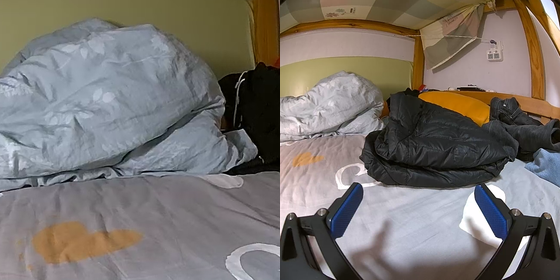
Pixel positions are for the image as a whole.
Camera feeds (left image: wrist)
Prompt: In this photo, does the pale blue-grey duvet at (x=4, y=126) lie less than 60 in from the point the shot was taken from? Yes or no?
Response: yes

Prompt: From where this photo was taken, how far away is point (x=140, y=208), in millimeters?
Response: 474 mm.

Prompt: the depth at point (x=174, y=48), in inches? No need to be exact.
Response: Estimated at 26 in.

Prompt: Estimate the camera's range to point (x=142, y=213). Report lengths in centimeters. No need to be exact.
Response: Approximately 45 cm.

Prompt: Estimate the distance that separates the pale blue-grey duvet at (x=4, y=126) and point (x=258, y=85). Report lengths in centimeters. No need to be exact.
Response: About 67 cm, straight-line.

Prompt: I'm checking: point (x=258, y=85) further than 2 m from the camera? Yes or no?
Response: no

